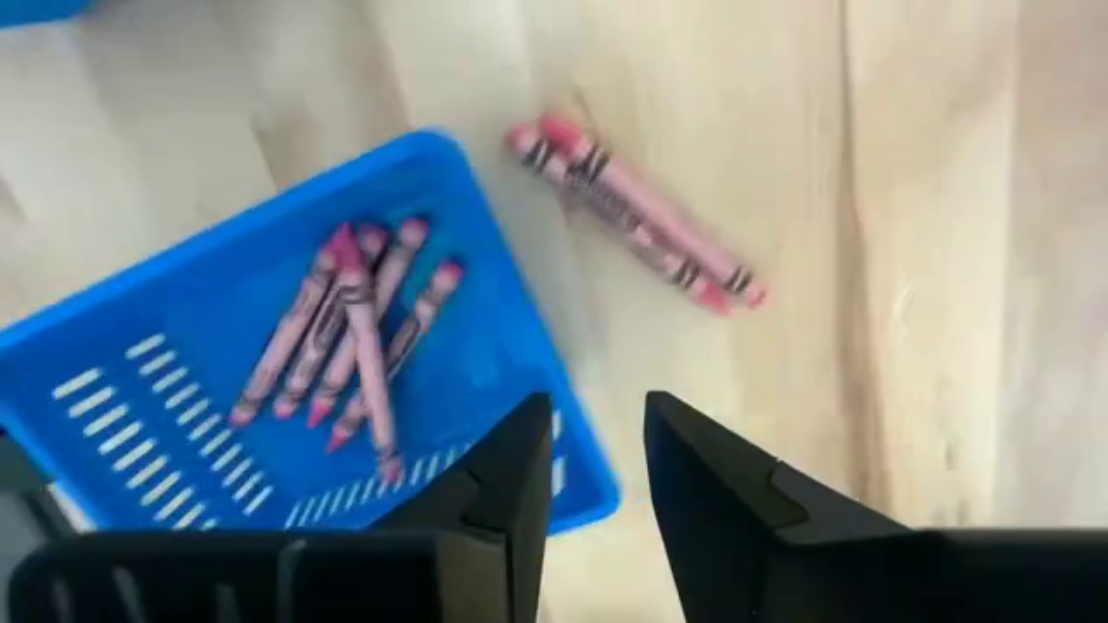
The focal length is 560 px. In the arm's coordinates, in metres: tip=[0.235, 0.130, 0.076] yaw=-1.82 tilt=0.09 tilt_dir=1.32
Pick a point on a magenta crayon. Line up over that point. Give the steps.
Magenta crayon: at (317, 282)
Where the gripper would land: (606, 277)
Offset right in the image ≈ -0.097 m
Offset up in the image ≈ -0.001 m
Image right, in the arm's axes = (cos(yaw), sin(yaw)) = (cos(-1.82), sin(-1.82)) = (-0.247, -0.969)
Image up, in the arm's axes = (-sin(yaw), cos(yaw)) = (0.969, -0.247)
Move = offset right · image right + offset up · image up = -0.097 · (-0.247, -0.969) + (-0.001) · (0.969, -0.247) = (0.023, 0.094) m
Target = tip + move = (0.235, 0.130) + (0.023, 0.094) = (0.258, 0.224) m
Distance to move = √(0.023² + 0.094²) = 0.097 m
Lined up before moving (within 0.02 m)? 0.097 ≥ 0.02, so no
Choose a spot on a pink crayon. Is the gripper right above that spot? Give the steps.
Pink crayon: at (594, 163)
Where the gripper would land: (606, 277)
Offset right in the image ≈ -0.005 m
Offset up in the image ≈ 0.038 m
Image right, in the arm's axes = (cos(yaw), sin(yaw)) = (cos(-1.82), sin(-1.82)) = (-0.247, -0.969)
Image up, in the arm's axes = (-sin(yaw), cos(yaw)) = (0.969, -0.247)
Move = offset right · image right + offset up · image up = -0.005 · (-0.247, -0.969) + 0.038 · (0.969, -0.247) = (0.038, -0.005) m
Target = tip + move = (0.235, 0.130) + (0.038, -0.005) = (0.273, 0.125) m
Distance to move = √(0.038² + (-0.005)²) = 0.038 m
Lined up (within 0.02 m)? 0.038 ≥ 0.02, so no
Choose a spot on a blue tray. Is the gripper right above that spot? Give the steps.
Blue tray: at (128, 362)
Where the gripper would land: (606, 277)
Offset right in the image ≈ -0.159 m
Offset up in the image ≈ -0.026 m
Image right, in the arm's axes = (cos(yaw), sin(yaw)) = (cos(-1.82), sin(-1.82)) = (-0.247, -0.969)
Image up, in the arm's axes = (-sin(yaw), cos(yaw)) = (0.969, -0.247)
Move = offset right · image right + offset up · image up = -0.159 · (-0.247, -0.969) + (-0.026) · (0.969, -0.247) = (0.014, 0.160) m
Target = tip + move = (0.235, 0.130) + (0.014, 0.160) = (0.249, 0.290) m
Distance to move = √(0.014² + 0.160²) = 0.161 m
Lined up (within 0.02 m)? 0.161 ≥ 0.02, so no
